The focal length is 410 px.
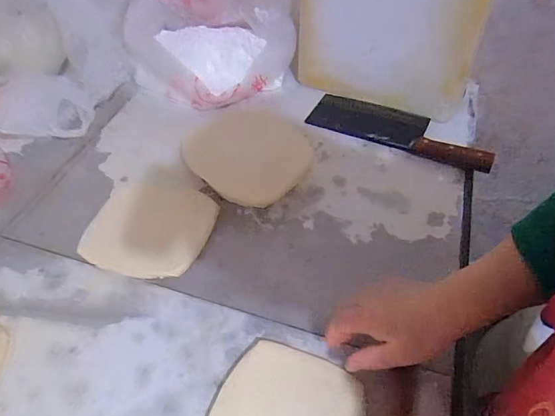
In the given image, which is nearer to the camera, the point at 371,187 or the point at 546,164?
the point at 371,187

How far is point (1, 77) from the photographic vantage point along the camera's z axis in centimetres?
69.4

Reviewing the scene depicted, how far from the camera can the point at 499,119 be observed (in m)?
0.77

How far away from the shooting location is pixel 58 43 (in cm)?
75.0

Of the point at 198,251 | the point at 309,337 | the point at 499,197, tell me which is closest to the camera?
the point at 309,337

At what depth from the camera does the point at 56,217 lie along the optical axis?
628mm

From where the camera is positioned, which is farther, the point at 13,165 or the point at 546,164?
the point at 546,164

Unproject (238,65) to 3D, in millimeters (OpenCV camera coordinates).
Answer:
(-72, -268, 752)

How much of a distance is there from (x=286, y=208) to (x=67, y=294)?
293 millimetres

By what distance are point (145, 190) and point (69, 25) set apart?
15.02 inches

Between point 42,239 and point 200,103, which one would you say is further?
point 200,103

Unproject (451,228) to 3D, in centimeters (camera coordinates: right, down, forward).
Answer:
(23.2, 2.7, 54.3)

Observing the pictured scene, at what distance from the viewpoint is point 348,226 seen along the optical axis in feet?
1.82

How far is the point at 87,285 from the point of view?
515 millimetres

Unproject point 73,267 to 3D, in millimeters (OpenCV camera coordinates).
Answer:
(-258, 74, 532)

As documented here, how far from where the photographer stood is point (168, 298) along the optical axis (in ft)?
1.65

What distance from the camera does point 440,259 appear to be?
0.51m

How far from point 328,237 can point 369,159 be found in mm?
163

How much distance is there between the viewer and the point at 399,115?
69.5 cm

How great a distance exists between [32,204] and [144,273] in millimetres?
248

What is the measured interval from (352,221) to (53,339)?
1.262ft

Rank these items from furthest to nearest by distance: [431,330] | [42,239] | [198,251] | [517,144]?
[517,144], [42,239], [198,251], [431,330]

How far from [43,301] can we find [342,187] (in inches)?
16.20
